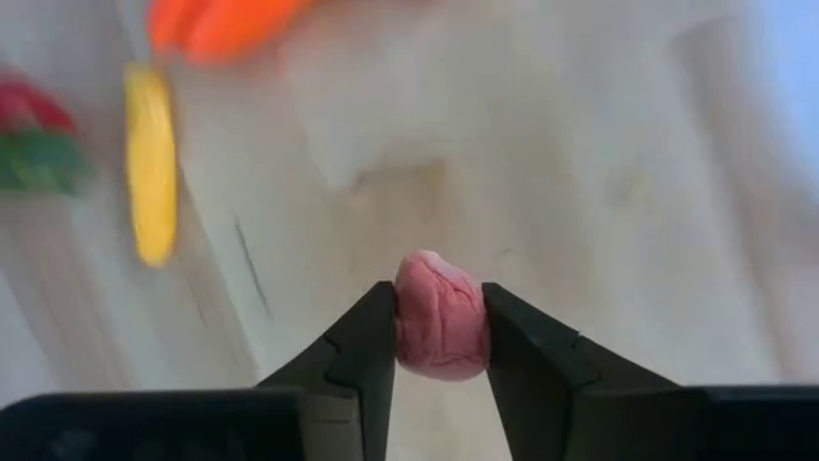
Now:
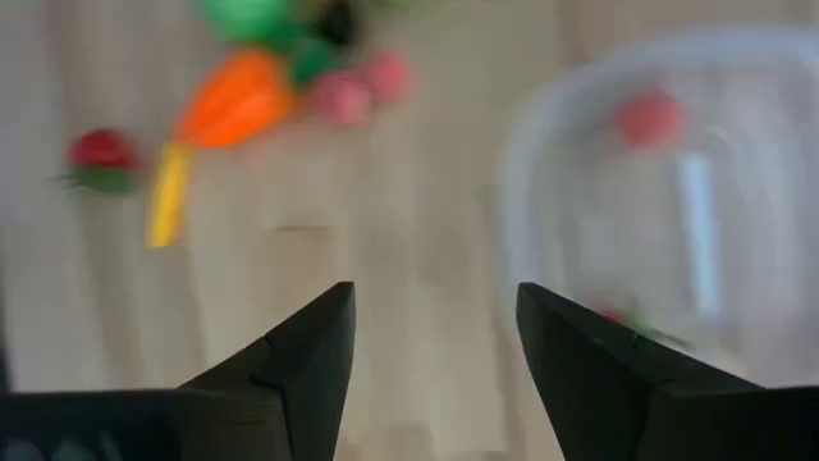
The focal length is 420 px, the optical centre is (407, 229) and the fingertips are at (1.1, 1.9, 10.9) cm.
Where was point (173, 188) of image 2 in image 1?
[156, 147]
